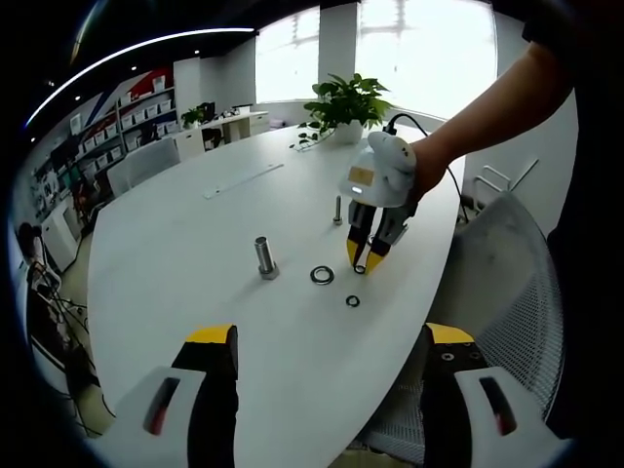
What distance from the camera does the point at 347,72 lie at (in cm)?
228.6

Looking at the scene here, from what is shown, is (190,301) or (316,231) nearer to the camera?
(190,301)

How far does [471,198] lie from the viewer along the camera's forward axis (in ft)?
4.362

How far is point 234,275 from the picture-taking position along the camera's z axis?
0.299 m

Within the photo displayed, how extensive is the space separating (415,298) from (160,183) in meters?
0.957

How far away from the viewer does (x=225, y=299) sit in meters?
0.263

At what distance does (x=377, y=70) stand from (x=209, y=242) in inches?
119.05

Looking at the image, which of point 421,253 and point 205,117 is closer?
point 421,253

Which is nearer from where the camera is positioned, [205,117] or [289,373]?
[289,373]

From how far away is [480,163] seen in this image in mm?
1859

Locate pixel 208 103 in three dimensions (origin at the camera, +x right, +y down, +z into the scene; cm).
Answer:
(-198.5, -231.6, 256.8)

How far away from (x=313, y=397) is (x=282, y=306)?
12.6 centimetres

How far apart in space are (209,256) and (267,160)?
1.686 ft

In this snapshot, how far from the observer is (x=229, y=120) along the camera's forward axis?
8.275 ft

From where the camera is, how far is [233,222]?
16.12 inches

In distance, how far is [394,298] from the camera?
269 mm

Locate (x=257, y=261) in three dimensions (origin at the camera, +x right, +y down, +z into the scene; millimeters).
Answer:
(-108, 37, 323)
